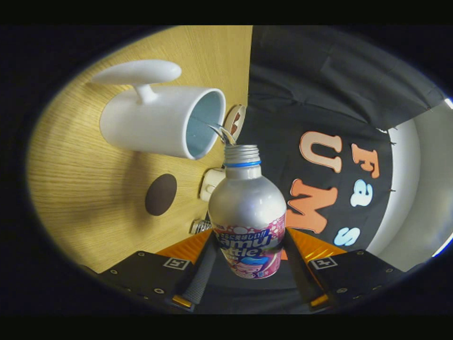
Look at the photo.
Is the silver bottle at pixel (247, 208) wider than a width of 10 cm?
no
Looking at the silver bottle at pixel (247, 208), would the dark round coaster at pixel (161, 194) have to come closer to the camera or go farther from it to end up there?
closer
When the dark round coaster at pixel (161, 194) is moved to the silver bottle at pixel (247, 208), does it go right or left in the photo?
right
